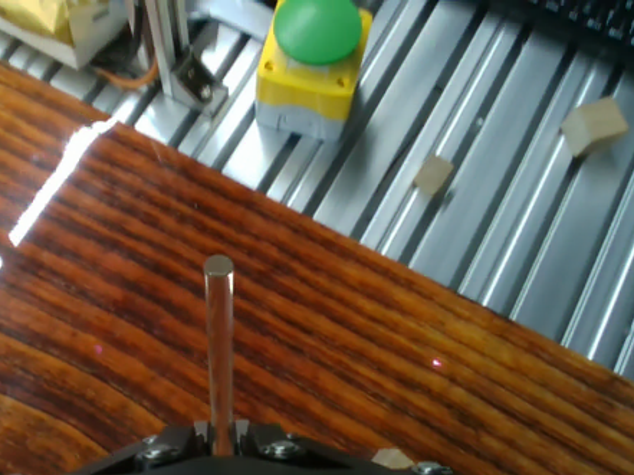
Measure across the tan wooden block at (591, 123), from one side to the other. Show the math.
Physical size ≈ 3.5 cm
Opposite edges: (582, 105), (604, 147)
Size in the image = √((604 − 582)² + (147 − 105)²) = 47 px
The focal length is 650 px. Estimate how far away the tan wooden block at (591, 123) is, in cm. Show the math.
Distance from the camera = focal length × physical size ÷ size in the image = 650 × 3.5 ÷ 47 = 48.4 cm
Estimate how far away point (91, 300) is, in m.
0.463
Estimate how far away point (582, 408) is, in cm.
44.0
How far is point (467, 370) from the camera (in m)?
0.448
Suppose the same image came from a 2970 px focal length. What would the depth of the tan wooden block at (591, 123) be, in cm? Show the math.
Distance from the camera = focal length × physical size ÷ size in the image = 2970 × 3.5 ÷ 47 = 221.2 cm
